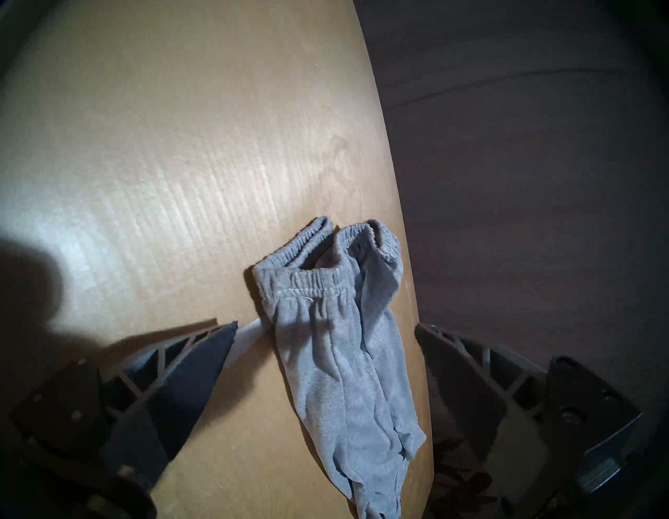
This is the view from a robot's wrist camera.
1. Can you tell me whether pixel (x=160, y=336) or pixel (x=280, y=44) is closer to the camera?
pixel (x=160, y=336)
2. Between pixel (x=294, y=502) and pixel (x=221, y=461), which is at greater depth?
pixel (x=294, y=502)
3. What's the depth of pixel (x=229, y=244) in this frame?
approximately 14.1 cm
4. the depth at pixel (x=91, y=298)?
approximately 8.3 cm
